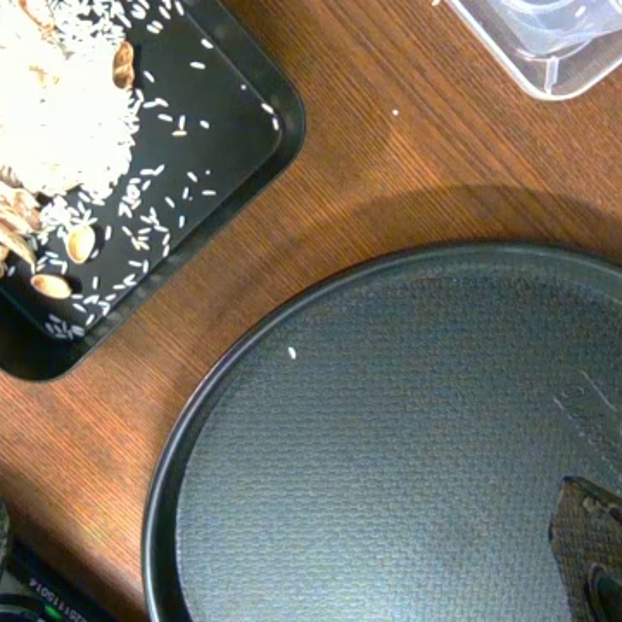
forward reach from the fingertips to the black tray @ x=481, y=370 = 19.6 centimeters.
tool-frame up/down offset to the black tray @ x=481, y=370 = 9.4 centimeters down.
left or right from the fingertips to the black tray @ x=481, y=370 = Right.
